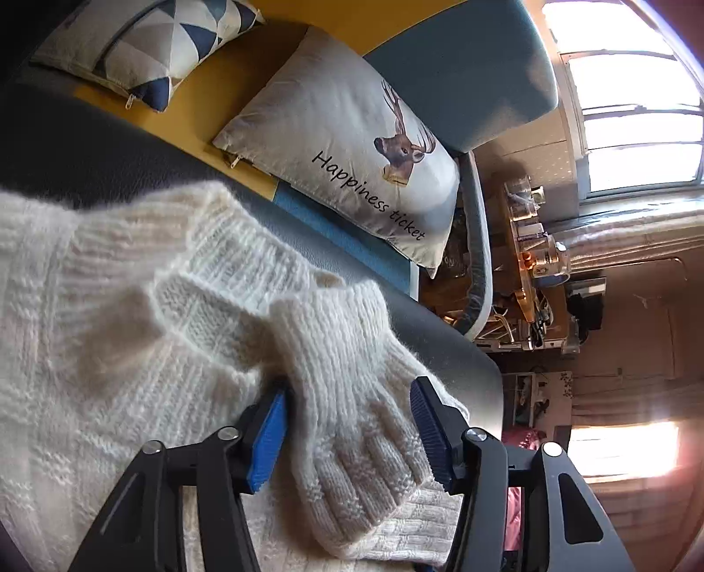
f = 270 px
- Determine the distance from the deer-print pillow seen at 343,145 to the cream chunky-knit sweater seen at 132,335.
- ~39.6 centimeters
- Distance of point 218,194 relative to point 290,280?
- ~5.8 centimeters
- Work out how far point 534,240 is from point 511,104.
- ~58.0 centimeters
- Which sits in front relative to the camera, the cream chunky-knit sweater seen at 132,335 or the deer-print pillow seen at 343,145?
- the cream chunky-knit sweater
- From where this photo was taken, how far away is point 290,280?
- ~13.6 centimeters
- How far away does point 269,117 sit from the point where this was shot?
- ~29.4 centimeters
